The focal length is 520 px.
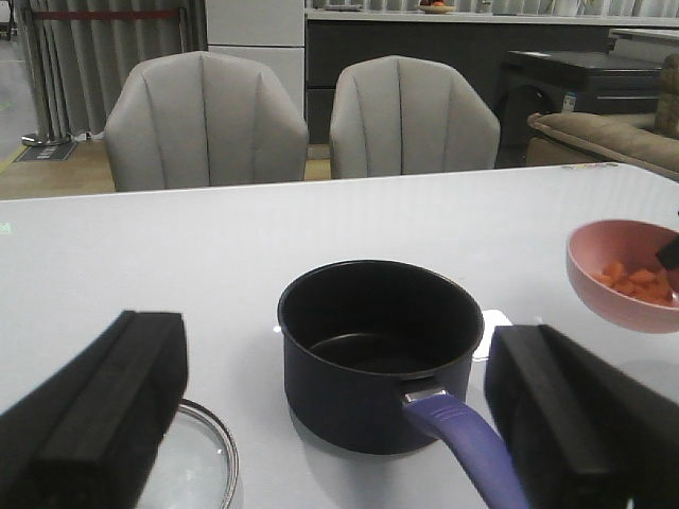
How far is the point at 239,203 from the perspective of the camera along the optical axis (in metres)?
0.861

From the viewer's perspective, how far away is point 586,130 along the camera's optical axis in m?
1.718

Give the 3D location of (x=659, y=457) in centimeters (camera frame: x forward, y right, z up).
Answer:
(6.8, 4.1, -2.9)

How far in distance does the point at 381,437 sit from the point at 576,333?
0.918ft

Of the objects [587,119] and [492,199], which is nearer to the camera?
[492,199]

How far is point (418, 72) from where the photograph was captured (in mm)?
1438

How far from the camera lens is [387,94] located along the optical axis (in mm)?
1422

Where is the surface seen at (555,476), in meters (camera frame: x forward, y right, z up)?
(0.078, 0.032, -0.036)

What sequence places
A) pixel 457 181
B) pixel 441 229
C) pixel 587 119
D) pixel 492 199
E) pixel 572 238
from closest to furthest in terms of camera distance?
pixel 572 238 < pixel 441 229 < pixel 492 199 < pixel 457 181 < pixel 587 119

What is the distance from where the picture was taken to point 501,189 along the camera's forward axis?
0.965 m

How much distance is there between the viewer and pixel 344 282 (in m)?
0.503

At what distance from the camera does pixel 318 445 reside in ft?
1.351

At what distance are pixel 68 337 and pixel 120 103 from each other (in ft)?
2.748

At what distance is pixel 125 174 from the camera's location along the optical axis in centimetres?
121.8

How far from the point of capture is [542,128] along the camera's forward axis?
1.867 metres

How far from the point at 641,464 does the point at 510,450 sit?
27 millimetres

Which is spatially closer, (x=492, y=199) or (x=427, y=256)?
(x=427, y=256)

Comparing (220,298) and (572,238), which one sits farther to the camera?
(220,298)

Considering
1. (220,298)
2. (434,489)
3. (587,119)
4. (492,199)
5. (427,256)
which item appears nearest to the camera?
(434,489)

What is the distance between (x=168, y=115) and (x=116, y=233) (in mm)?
632

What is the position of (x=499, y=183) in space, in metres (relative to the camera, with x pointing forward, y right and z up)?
(0.989, 0.301, 0.089)

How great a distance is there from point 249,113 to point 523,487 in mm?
1319

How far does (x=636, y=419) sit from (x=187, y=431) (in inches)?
16.02
